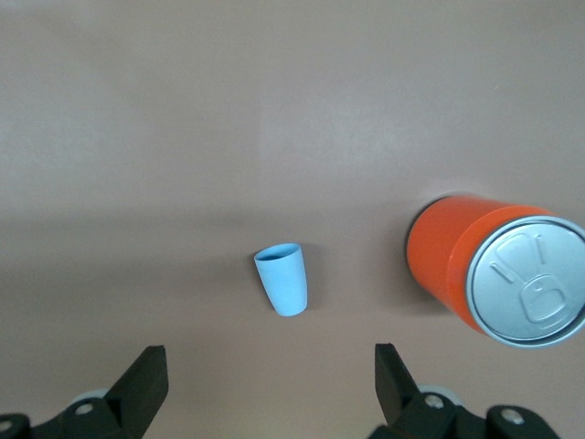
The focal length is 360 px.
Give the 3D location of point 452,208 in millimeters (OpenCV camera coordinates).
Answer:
(236, -18, 525)

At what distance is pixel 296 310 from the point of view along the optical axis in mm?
594

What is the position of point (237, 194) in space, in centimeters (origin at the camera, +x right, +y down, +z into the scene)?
(-9.8, -4.5, 60.1)

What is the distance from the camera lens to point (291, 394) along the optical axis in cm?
66.2

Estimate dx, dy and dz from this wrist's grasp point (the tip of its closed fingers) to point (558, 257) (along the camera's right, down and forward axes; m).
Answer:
(0.323, -0.016, 0.251)

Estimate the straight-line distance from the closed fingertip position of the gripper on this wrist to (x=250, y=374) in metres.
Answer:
0.55

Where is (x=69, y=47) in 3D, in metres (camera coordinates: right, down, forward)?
(-0.362, -0.279, 0.562)

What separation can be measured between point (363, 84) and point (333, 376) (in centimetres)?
51.9

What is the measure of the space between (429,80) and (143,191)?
507 mm

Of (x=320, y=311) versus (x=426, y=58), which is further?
(x=320, y=311)

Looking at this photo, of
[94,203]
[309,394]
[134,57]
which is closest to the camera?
[134,57]

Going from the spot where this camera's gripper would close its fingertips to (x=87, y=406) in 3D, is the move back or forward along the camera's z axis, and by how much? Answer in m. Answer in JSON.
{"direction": "back", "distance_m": 0.052}

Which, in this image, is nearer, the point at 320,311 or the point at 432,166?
the point at 432,166

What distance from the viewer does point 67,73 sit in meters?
0.57

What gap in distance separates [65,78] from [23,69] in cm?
6.8

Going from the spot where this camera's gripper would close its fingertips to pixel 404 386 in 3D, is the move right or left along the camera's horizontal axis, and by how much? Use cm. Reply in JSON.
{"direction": "right", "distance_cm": 4.7}

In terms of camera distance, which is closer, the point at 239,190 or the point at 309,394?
the point at 239,190

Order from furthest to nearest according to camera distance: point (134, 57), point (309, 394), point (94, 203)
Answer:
point (309, 394) > point (94, 203) > point (134, 57)

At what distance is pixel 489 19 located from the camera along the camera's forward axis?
55.6 centimetres

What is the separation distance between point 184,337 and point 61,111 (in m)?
0.44

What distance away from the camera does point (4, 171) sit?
1.949 ft

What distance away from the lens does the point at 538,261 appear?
41.5 cm

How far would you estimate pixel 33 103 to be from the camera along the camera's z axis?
0.58 meters

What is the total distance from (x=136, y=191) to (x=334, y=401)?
52.3 centimetres

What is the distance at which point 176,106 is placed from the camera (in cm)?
57.7

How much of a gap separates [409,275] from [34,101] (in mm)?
698

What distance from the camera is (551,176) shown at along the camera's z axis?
0.59 m
